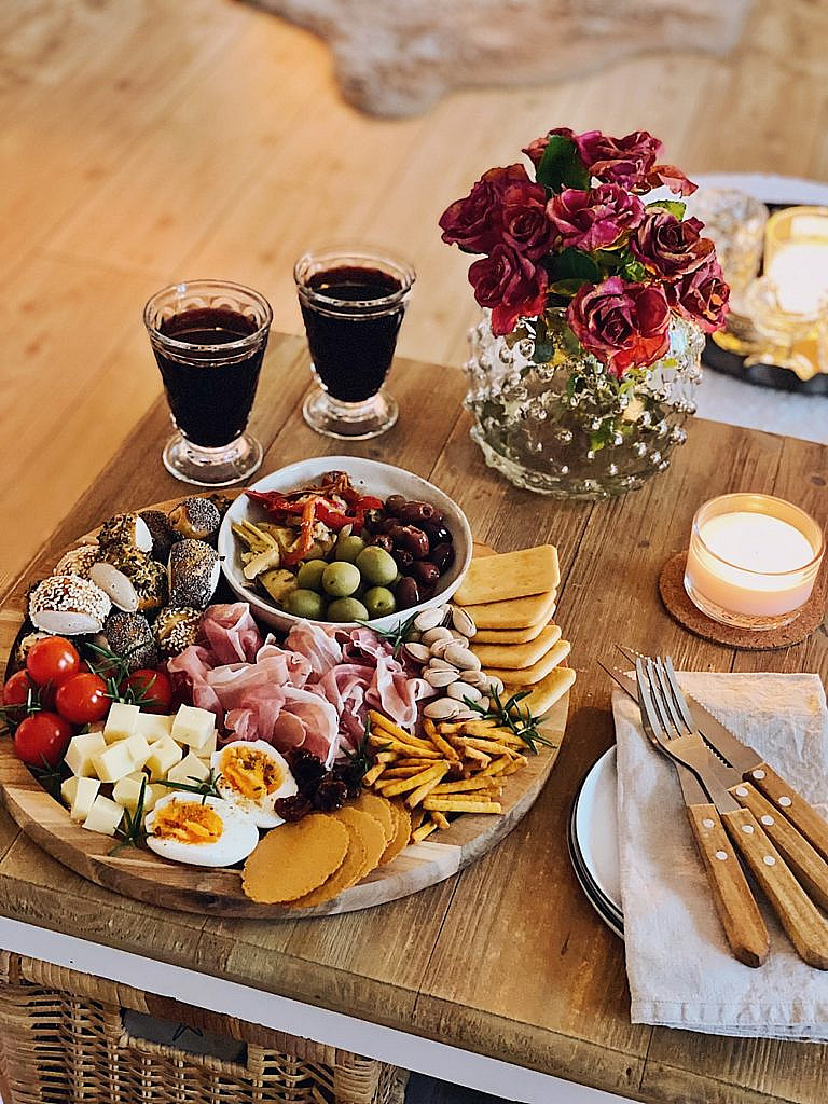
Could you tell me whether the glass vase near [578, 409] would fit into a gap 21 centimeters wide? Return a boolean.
True
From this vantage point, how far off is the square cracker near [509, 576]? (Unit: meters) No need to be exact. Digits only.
1.15
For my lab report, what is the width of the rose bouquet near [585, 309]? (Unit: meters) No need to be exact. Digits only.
0.14
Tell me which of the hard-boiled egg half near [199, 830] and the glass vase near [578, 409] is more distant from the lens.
glass vase
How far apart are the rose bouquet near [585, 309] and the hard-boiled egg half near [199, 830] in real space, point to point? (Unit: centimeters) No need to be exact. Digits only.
36
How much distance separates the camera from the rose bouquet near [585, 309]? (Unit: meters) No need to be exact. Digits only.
1.12
